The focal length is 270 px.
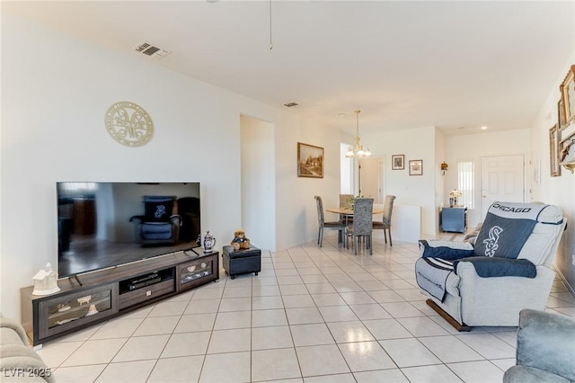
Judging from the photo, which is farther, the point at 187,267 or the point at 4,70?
the point at 187,267

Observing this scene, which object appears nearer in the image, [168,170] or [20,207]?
[20,207]

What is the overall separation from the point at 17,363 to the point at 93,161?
214 cm

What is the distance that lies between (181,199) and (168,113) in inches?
41.7

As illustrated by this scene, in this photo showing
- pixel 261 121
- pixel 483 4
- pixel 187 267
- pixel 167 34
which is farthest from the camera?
pixel 261 121

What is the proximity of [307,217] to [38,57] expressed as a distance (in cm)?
457

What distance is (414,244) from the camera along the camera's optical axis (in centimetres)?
549

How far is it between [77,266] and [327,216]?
4718mm

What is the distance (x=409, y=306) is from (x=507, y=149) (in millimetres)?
6787

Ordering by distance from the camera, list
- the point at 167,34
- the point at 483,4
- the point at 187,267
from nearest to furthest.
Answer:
the point at 483,4 → the point at 167,34 → the point at 187,267

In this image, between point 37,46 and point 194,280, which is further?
point 194,280

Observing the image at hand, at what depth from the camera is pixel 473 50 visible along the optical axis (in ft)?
9.23

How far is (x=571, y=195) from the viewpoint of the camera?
2861 mm

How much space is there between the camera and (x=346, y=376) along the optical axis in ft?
5.60

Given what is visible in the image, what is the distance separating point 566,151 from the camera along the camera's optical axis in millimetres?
2785

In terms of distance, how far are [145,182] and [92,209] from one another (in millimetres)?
613

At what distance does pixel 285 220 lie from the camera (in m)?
5.09

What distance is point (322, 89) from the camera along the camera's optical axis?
12.9 feet

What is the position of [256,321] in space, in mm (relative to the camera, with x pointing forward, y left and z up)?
(2420, 276, -1157)

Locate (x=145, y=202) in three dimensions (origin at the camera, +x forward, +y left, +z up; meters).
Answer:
(2.79, 1.47, -0.12)

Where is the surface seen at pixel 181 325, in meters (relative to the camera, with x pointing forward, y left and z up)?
(2.35, 0.91, -1.16)

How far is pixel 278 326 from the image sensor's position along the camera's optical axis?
232 centimetres

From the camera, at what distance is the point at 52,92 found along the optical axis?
240 cm
